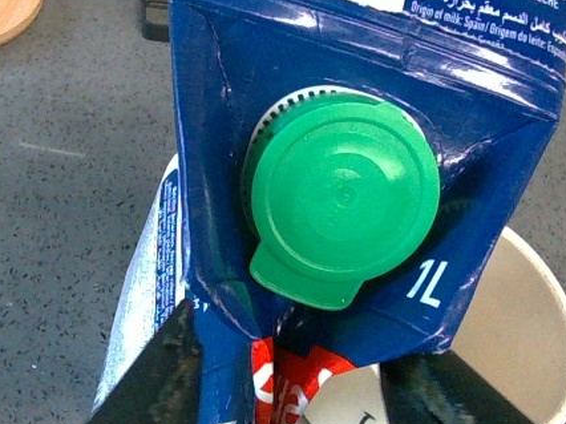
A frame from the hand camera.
Is the green cap near 343,197 too wide for the fingers, given they open to 1.6 in?
Answer: No
Someone wants to drag the green cap near 343,197 to the cup. Do they drag it right or left in the picture?
Answer: right
Answer farther or closer: relative to the camera, which way must the carton near 338,79 move to reach the cup?
Answer: farther
Seen from the wrist camera, is moving the carton near 338,79 toward the cup a move to the right or to the left?
Answer: right
